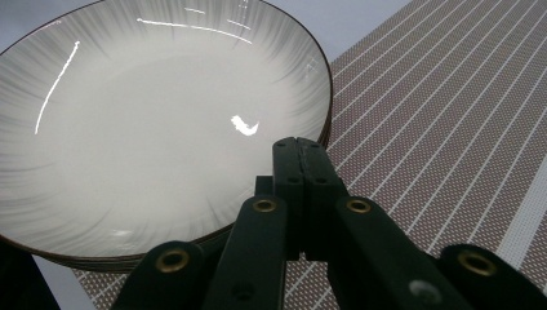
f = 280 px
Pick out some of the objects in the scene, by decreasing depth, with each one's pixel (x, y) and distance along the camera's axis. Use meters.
1. brown striped placemat: [440, 111], 0.195 m
2. white ceramic plate: [128, 127], 0.183 m

